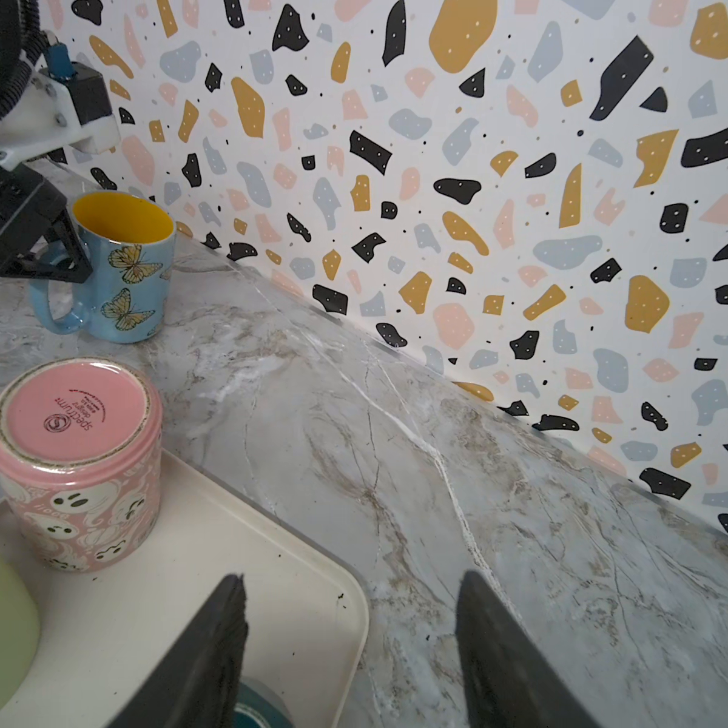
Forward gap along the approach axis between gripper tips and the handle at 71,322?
~29.3 cm
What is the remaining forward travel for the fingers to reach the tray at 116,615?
~11.1 cm
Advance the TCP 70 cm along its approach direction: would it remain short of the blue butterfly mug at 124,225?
no
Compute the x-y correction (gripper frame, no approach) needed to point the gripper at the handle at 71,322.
left 25.5 cm / down 5.3 cm
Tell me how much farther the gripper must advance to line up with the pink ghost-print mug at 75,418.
~13.5 cm
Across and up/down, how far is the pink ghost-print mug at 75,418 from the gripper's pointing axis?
left 15.6 cm / down 4.6 cm
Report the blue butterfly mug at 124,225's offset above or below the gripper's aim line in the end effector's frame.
up 1.6 cm
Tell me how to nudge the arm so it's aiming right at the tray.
left 15.4 cm / down 17.7 cm
